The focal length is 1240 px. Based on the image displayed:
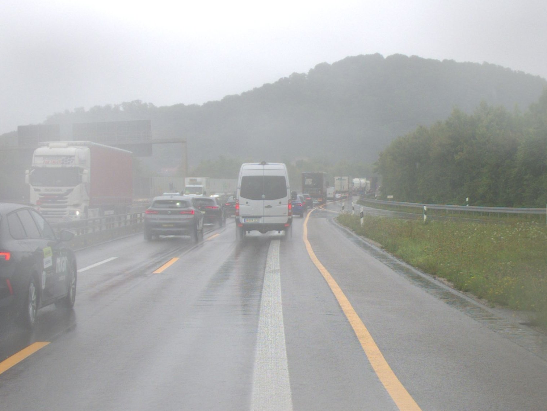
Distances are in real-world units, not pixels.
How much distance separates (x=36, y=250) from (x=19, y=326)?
806 mm

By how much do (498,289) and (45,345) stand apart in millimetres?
9075

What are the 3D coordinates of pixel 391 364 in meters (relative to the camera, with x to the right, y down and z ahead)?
(1.08, 1.44, 11.37)

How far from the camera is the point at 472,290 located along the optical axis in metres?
21.2

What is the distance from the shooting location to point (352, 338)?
532 inches

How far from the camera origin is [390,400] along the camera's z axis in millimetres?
9360

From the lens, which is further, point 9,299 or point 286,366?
point 9,299

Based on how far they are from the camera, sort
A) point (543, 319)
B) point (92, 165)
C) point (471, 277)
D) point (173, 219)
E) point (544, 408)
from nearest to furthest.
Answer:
point (544, 408), point (543, 319), point (471, 277), point (173, 219), point (92, 165)

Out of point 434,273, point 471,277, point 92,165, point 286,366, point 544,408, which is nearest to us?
point 544,408

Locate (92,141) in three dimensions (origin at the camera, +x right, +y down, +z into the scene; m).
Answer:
(-8.82, -3.10, 60.35)

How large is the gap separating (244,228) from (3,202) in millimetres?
28770

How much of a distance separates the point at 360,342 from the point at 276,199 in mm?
28381

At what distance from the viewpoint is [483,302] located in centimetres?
1907

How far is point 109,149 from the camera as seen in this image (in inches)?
2402

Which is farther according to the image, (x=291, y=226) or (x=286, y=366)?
(x=291, y=226)

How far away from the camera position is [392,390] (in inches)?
389

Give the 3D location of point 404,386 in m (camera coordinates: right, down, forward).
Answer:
(1.06, 1.46, 10.08)

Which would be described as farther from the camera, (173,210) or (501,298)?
(173,210)

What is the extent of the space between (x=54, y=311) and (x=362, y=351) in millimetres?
4673

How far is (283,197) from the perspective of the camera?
137ft

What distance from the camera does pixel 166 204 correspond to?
40.5m

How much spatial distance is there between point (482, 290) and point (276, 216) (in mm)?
21719

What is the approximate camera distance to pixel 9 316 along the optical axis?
41.9ft
